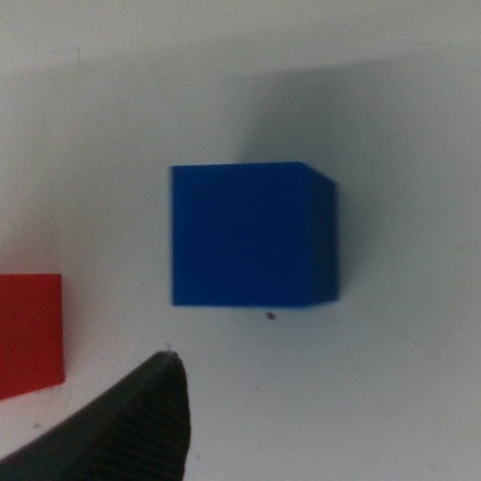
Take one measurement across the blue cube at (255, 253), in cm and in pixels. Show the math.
Actual size: about 4.9 cm
Edges: (255, 163), (255, 306)
Apparent size = 306 - 163 = 143 px
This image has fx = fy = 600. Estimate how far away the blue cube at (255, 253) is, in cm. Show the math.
Depth = focal length * actual size / apparent size = 600 * 4.9 / 143 = 20.6 cm
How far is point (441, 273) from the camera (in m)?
0.24
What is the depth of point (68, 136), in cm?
28.0
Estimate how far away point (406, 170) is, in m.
0.25
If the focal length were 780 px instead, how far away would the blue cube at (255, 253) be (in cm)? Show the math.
Depth = focal length * actual size / apparent size = 780 * 4.9 / 143 = 26.7 cm
